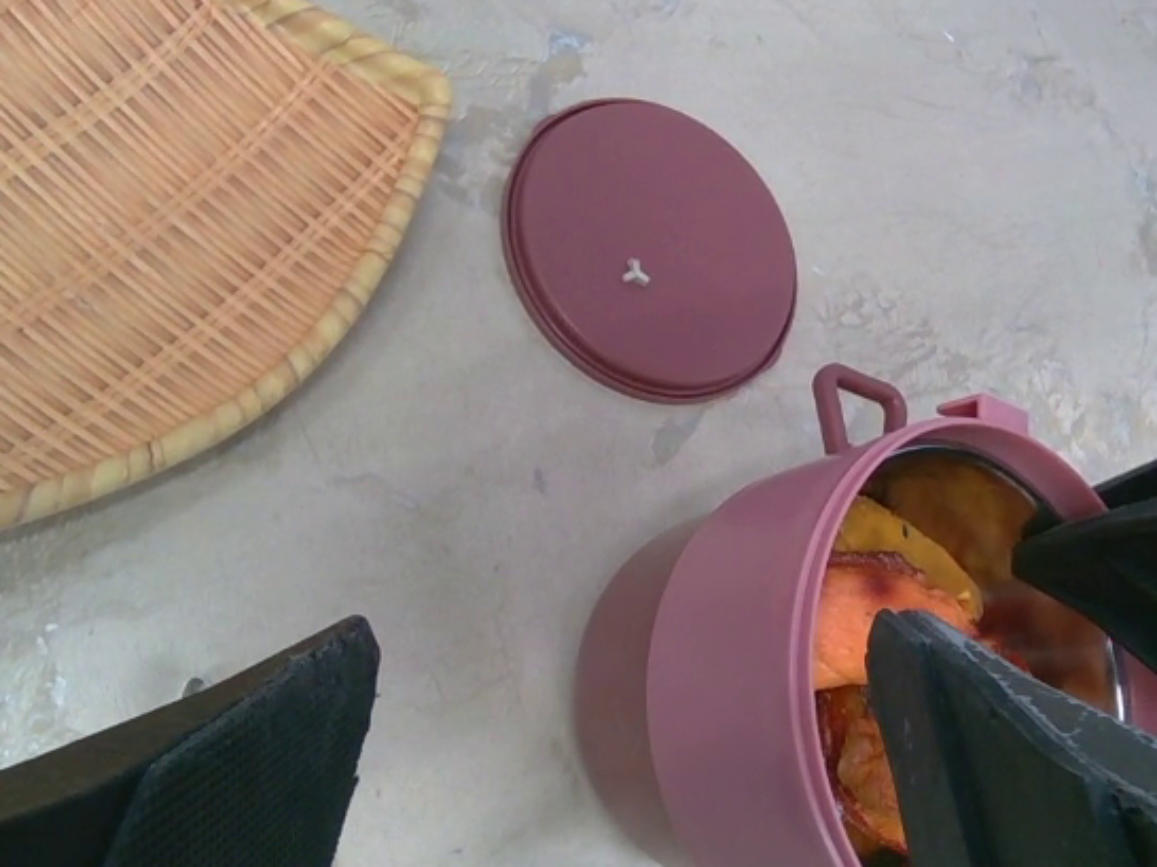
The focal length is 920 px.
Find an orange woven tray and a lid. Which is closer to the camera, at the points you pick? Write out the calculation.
Orange woven tray: pixel (109, 149), depth ≈ 30.8 cm
Lid: pixel (651, 266), depth ≈ 40.0 cm
Depths: 30.8 < 40.0
Answer: orange woven tray
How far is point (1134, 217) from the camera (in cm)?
59.8
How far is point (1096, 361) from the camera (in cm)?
54.6
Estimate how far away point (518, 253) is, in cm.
37.5
